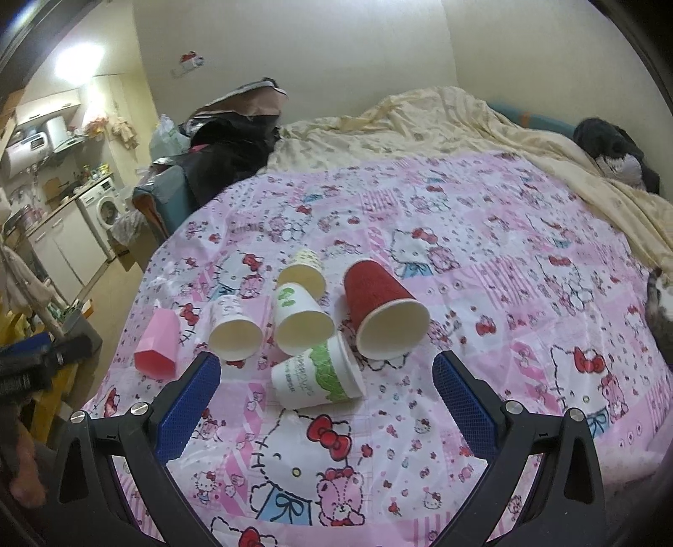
Distance from camera to the spot at pixel (449, 471): does it exceed 4 inches?
Answer: yes
Which is the closer of the two, the spot at pixel (271, 342) or the spot at pixel (404, 63)?
Answer: the spot at pixel (271, 342)
Quick one: how much further out is the spot at pixel (311, 207) than the spot at pixel (211, 383)?
Answer: approx. 20.4 inches
Can you tell how far the spot at pixel (529, 203) is from the camera?
Answer: approx. 18.5 inches
Straight-line distance, the spot at pixel (529, 203) to the spot at pixel (404, 63)?
Answer: approx. 55.7 inches
Estimate, in the real 3D scene, the distance from the spot at pixel (271, 342) to the spot at pixel (140, 378).
Answer: approx. 8.4 inches
